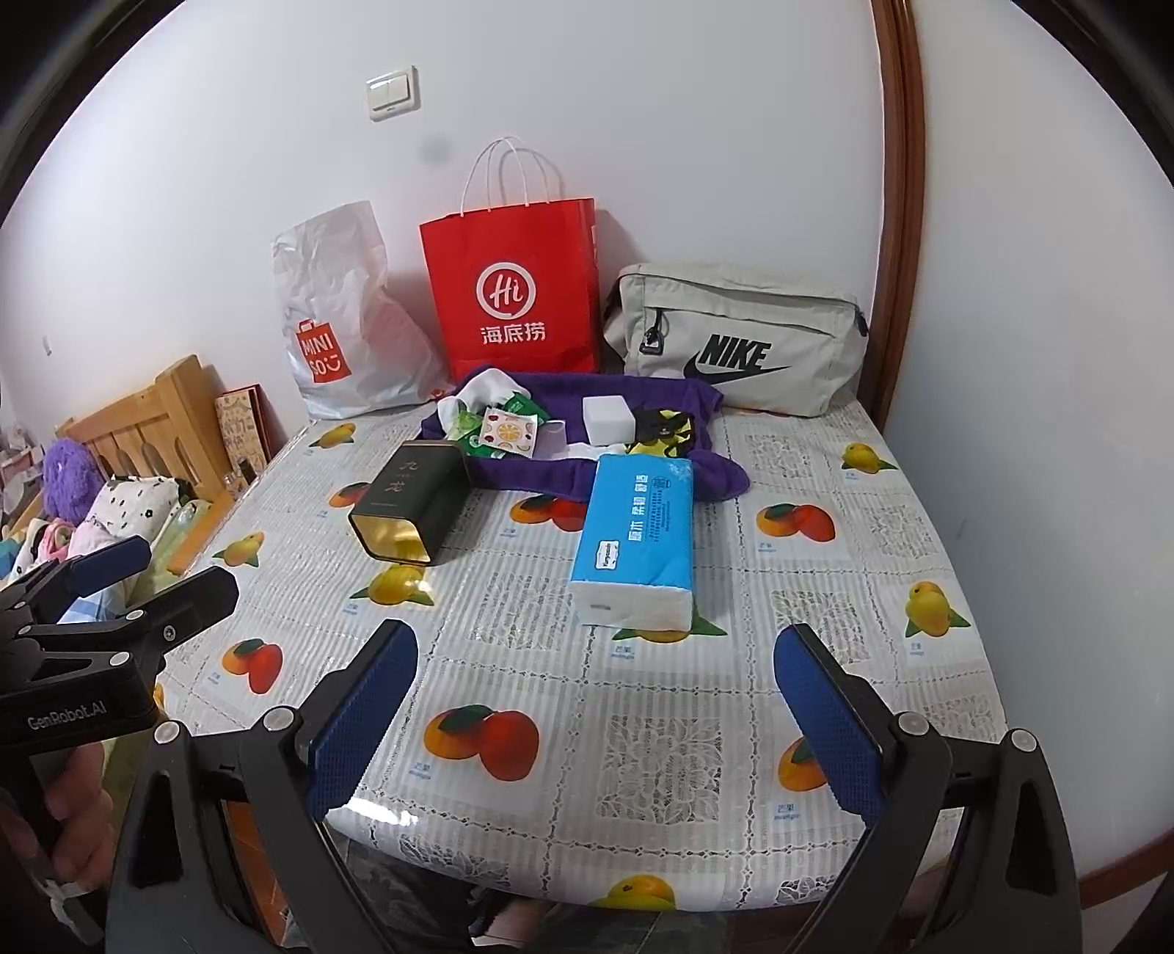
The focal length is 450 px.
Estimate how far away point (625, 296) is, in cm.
57.7
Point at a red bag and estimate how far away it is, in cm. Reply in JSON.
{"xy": [511, 273], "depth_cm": 55.4}
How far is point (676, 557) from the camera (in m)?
0.325
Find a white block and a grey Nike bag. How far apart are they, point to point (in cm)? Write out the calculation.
White block: at (609, 419), depth ≈ 49.8 cm
Grey Nike bag: at (772, 343), depth ≈ 53.6 cm
Offset across the image ≈ 24.5 cm
Depth offset = 53.6 − 49.8 = 3.8 cm
Total distance = √(offset across the image² + depth offset²) = √(24.5² + 3.8²) = 24.8 cm
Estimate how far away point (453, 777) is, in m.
0.254
